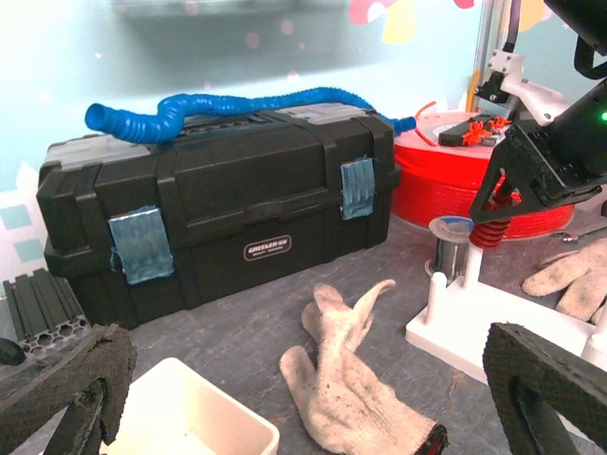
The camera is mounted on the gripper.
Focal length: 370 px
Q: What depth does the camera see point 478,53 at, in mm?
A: 752 mm.
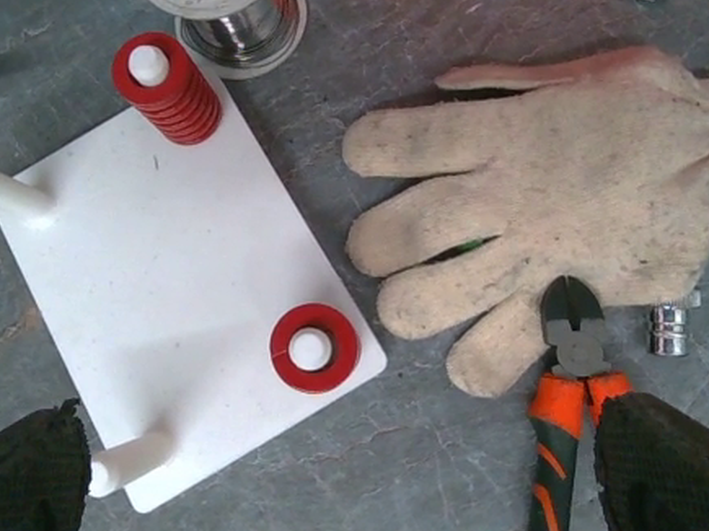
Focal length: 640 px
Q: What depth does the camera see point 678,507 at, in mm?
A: 77 mm.
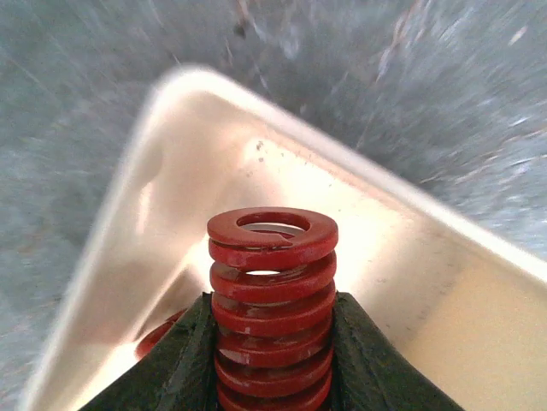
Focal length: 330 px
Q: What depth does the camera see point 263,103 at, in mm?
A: 123 mm.
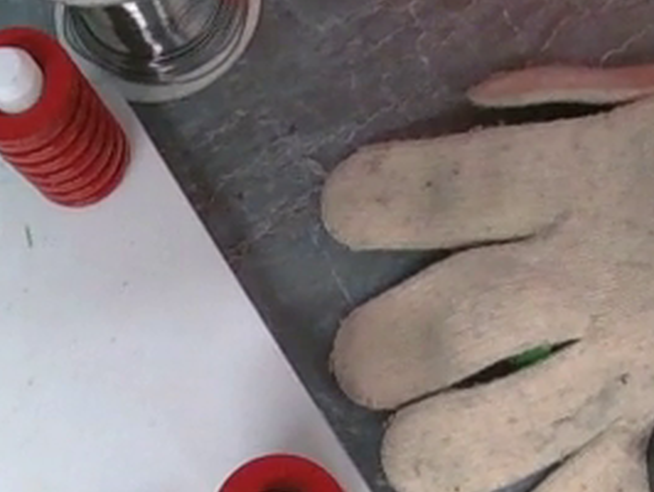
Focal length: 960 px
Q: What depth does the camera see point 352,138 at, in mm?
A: 284 mm.
